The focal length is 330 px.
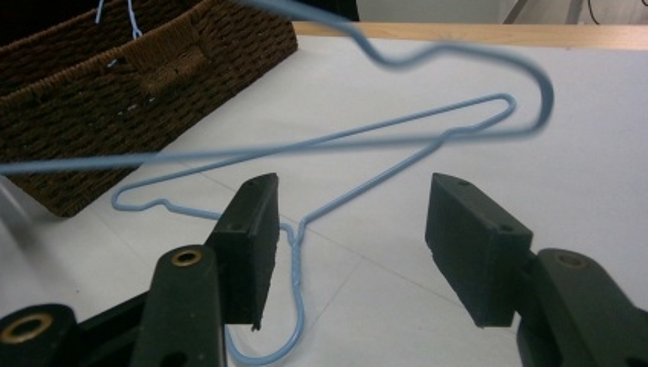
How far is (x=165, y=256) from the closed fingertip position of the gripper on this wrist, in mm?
61

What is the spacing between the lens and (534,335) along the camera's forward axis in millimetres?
65

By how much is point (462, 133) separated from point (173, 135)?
0.31 metres

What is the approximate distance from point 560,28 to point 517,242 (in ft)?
1.49

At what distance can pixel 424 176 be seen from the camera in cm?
25.5

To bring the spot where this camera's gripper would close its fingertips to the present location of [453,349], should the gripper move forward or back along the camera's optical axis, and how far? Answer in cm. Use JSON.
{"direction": "forward", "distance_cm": 5.4}

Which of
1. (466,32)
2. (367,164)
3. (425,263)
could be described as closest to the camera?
(425,263)

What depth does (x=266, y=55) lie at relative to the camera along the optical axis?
45.3cm

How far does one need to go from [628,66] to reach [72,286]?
501 mm

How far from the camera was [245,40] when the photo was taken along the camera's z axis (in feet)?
1.39

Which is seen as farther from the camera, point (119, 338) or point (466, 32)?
point (466, 32)

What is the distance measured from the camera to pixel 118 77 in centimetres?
32.5

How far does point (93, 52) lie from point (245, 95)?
284mm

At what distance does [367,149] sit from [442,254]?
20.8 cm

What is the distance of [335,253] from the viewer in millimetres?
226

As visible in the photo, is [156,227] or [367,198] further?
[156,227]

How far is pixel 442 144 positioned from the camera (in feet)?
0.90

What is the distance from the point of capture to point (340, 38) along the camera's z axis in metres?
0.49

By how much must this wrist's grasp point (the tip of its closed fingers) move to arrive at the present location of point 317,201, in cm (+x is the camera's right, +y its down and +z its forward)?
(-1.4, 0.8, 15.3)

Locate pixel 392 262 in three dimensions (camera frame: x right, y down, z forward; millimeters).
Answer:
(43, 50, 210)

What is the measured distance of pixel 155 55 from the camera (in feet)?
1.13

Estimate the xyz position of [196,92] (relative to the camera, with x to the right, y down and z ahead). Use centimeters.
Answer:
(-15.2, -10.8, 39.7)

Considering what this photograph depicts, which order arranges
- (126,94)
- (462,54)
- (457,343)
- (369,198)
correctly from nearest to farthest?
(457,343)
(369,198)
(126,94)
(462,54)

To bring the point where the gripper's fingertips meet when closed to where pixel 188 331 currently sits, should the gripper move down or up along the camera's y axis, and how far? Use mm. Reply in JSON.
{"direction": "down", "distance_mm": 16}

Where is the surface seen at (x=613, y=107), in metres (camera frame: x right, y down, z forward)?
(0.225, -0.058, 0.256)

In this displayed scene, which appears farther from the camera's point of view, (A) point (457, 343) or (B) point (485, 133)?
(B) point (485, 133)

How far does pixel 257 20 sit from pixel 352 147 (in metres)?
0.24
